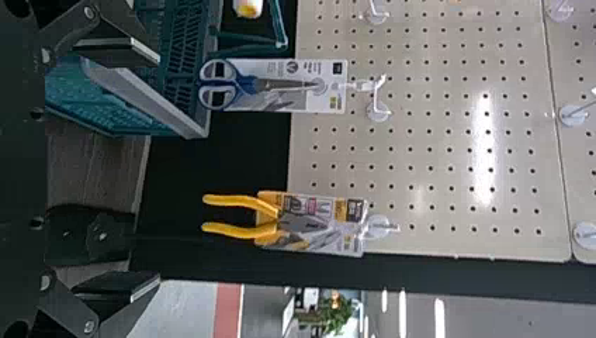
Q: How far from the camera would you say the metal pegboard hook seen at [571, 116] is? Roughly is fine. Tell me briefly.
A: Depth: 0.44 m.
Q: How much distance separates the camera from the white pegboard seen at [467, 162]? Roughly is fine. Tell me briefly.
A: Somewhere near 0.45 m.
